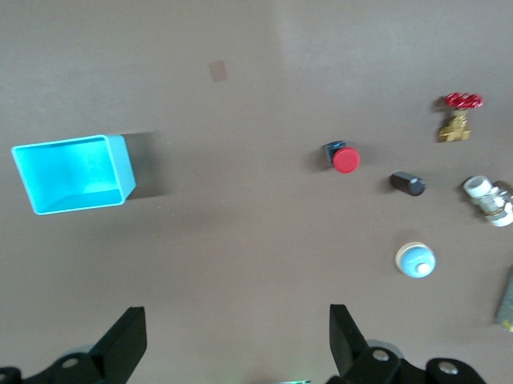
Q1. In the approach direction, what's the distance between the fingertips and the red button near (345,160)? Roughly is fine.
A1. 29 cm

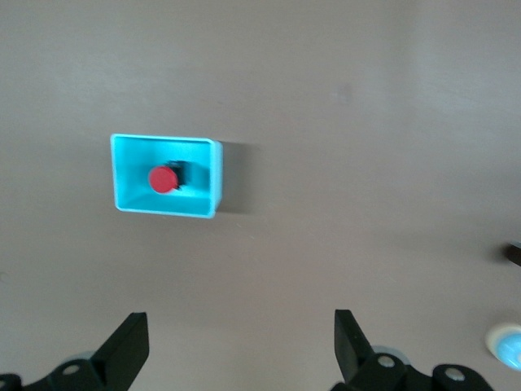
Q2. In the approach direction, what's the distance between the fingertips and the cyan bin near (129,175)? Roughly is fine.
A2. 31 cm

